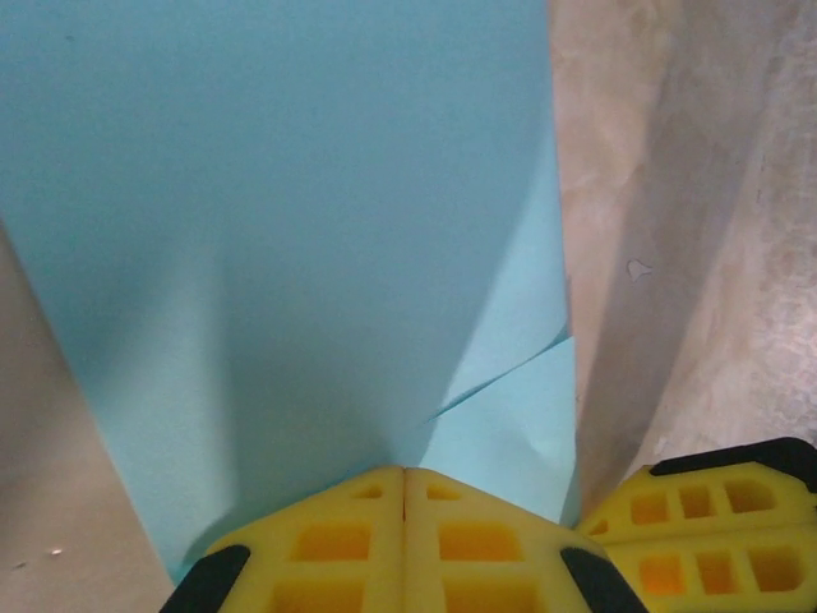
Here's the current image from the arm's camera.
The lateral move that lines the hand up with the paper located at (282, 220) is 1.8 centimetres left.
